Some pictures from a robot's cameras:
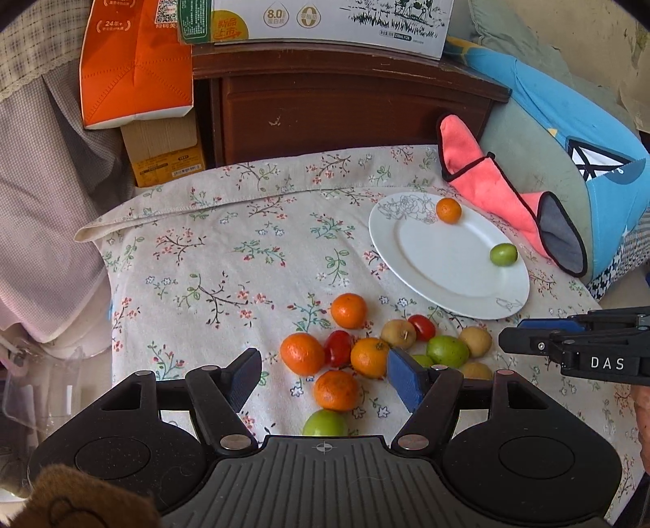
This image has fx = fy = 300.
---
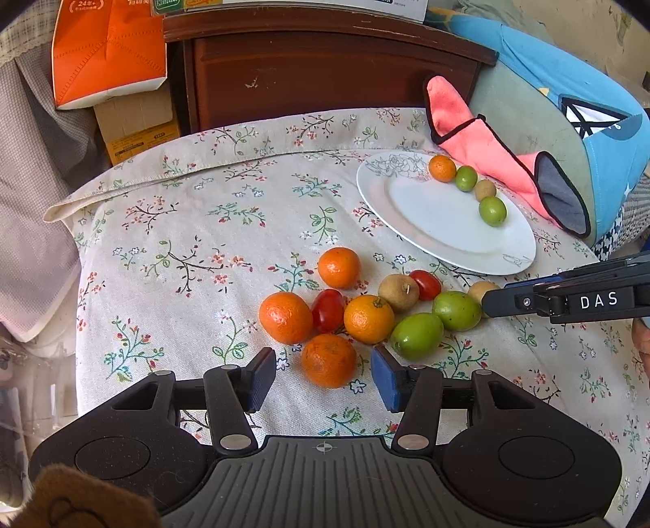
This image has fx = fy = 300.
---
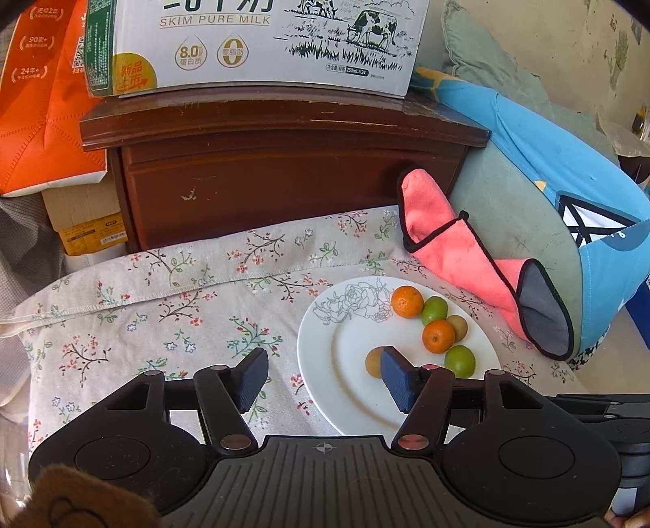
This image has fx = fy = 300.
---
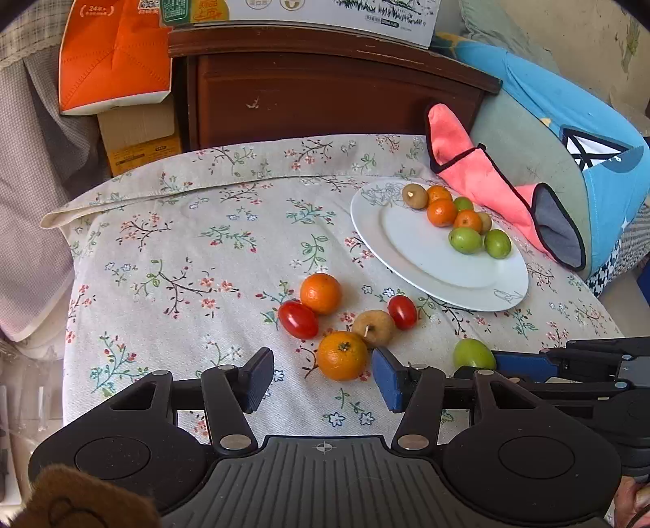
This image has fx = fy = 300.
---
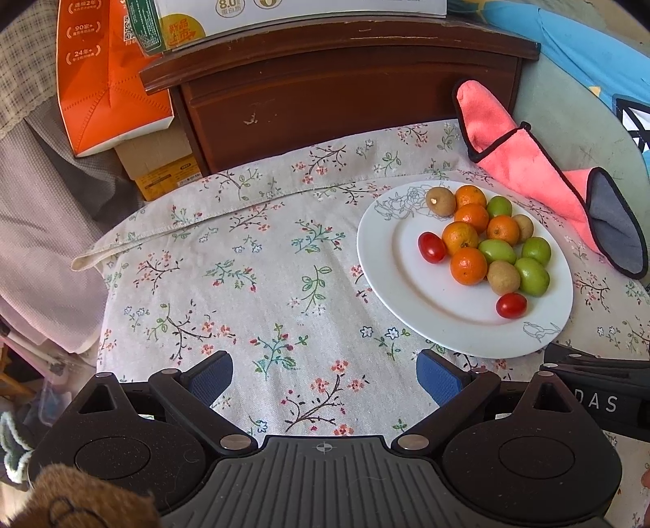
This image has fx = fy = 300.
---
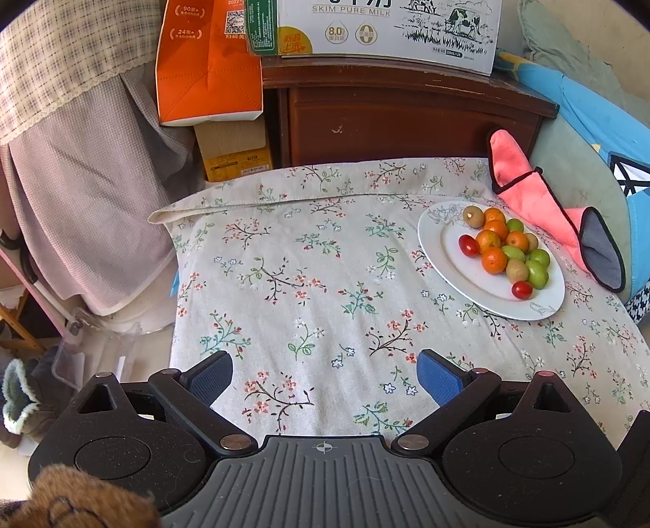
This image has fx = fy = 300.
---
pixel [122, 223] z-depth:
0.428 m
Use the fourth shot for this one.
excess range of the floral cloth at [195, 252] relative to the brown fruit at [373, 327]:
0.047 m
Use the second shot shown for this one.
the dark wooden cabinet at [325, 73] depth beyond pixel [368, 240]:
0.058 m
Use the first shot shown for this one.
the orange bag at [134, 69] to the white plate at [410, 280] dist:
0.440 m
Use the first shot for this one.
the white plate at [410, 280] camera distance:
0.271 m
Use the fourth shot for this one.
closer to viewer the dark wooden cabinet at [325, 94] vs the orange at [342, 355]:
the orange
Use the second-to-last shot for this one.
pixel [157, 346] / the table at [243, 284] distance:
0.094 m
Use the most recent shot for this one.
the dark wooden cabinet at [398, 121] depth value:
0.376 m
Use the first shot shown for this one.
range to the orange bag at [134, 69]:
0.271 m
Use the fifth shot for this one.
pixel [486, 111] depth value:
0.297 m
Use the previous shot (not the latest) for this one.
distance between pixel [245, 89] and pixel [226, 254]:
0.172 m
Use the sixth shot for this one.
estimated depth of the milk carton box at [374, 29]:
0.303 m
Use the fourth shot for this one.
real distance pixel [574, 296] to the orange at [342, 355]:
0.331 m
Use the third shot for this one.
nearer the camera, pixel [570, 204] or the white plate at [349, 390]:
the white plate at [349, 390]
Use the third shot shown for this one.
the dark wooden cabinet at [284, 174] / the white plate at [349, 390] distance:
0.218 m
